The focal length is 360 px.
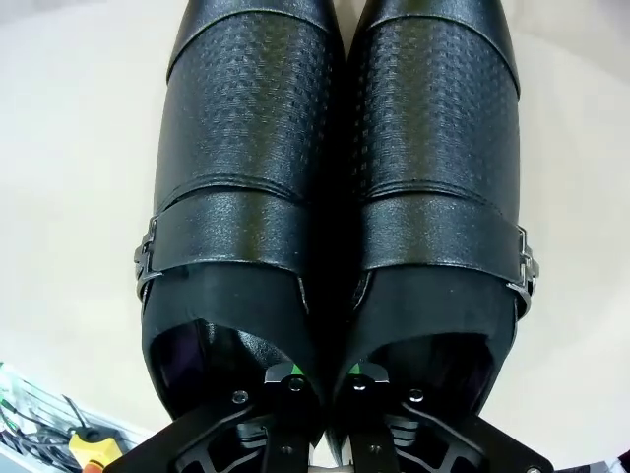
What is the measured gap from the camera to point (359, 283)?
0.322ft

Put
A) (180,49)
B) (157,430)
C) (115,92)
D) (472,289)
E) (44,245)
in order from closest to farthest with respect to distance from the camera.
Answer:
1. (472,289)
2. (180,49)
3. (115,92)
4. (44,245)
5. (157,430)

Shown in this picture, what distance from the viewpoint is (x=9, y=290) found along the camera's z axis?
0.217 metres

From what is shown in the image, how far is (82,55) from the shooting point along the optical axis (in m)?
0.163

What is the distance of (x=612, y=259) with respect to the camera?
0.578ft

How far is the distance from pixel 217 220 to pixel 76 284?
0.182m

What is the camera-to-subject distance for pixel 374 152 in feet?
0.348

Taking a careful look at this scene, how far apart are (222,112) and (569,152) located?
0.182 metres

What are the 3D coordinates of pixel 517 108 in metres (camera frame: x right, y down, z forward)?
(0.080, -0.054, 0.119)

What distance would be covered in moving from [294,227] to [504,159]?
0.074 metres

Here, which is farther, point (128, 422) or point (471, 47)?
point (128, 422)

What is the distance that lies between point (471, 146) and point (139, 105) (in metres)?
0.169

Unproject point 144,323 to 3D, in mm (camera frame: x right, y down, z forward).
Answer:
(-56, 26, 105)

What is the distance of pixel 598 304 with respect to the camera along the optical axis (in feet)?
0.611

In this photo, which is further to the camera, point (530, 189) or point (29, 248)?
point (29, 248)

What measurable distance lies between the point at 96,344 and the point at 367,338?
0.223 meters

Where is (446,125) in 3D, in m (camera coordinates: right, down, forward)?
(0.040, -0.036, 0.101)

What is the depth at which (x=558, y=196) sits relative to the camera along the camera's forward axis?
16.9 cm

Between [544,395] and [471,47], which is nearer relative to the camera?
[471,47]

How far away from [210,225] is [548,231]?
0.597 feet

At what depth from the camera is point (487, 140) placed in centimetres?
10.4

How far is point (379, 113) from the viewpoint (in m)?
0.107

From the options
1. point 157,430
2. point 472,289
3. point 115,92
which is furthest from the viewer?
point 157,430
